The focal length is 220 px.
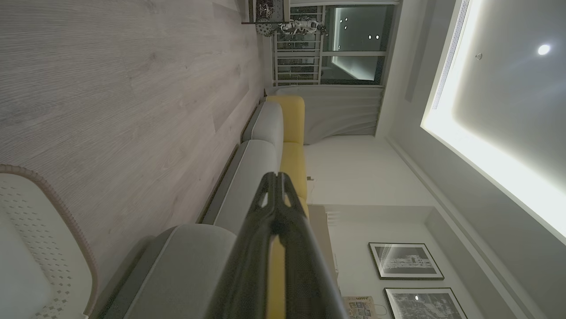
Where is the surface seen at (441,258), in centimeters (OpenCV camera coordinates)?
(174.1, 114.6, 225.6)

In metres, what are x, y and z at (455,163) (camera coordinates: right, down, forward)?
(2.236, 0.142, 2.700)

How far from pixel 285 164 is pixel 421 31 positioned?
3.17 m

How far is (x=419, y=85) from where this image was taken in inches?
137.93

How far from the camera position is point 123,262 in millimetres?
626

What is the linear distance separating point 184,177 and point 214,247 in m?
0.47

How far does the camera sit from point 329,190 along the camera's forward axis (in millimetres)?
2757

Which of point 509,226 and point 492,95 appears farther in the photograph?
point 492,95

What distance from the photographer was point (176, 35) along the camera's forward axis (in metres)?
0.92

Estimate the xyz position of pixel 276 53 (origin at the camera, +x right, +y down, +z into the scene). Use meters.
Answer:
(-0.078, -1.689, 3.680)

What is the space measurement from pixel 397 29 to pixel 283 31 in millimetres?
1916

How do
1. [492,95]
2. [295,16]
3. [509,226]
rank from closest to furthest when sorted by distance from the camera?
1. [509,226]
2. [492,95]
3. [295,16]

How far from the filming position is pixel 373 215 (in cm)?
261.7

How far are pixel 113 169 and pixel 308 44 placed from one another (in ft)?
12.15

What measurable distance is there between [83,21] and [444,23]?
13.587 feet

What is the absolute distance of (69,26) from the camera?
459 mm

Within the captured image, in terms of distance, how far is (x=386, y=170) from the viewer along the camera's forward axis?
320.6 cm

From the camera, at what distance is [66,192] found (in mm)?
464

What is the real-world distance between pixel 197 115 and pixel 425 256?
2.65m

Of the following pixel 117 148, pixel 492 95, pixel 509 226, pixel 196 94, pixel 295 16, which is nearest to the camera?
pixel 117 148

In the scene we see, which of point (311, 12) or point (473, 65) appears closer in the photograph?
point (473, 65)

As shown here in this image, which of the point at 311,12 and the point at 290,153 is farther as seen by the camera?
the point at 311,12

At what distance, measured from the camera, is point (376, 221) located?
2.67 m
